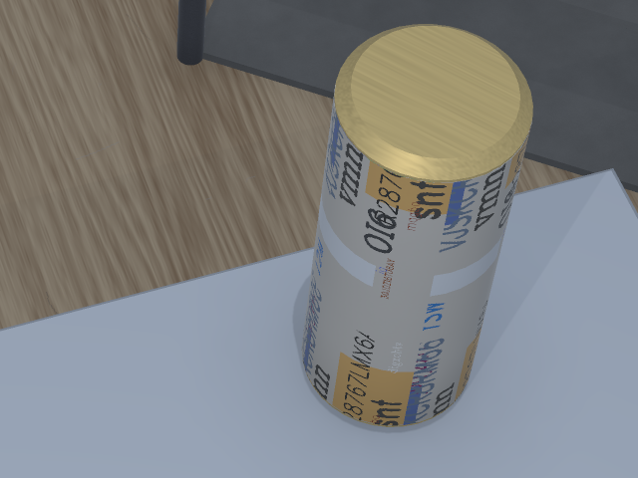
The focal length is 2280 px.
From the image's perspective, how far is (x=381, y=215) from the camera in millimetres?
608

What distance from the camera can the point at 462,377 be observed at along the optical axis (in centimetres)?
68.9

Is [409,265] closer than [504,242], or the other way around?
[409,265]

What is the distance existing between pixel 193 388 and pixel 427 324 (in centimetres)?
9.0

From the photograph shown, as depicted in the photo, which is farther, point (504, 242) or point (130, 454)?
point (504, 242)

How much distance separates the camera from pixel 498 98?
23.70 inches

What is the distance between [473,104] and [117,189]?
3.279 ft

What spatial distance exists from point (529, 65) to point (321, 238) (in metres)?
1.04

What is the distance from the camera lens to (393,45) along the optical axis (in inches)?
24.00

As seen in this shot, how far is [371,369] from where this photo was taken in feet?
2.19

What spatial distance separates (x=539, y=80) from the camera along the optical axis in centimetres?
165.9

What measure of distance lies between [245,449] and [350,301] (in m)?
0.07

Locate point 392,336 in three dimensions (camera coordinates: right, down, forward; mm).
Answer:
(21, 28, 651)

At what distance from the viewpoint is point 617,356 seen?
0.72 meters

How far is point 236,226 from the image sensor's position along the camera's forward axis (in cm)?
157.3

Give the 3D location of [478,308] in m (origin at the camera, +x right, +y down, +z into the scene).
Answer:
(0.046, 0.020, 0.658)

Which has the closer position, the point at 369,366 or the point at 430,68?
the point at 430,68
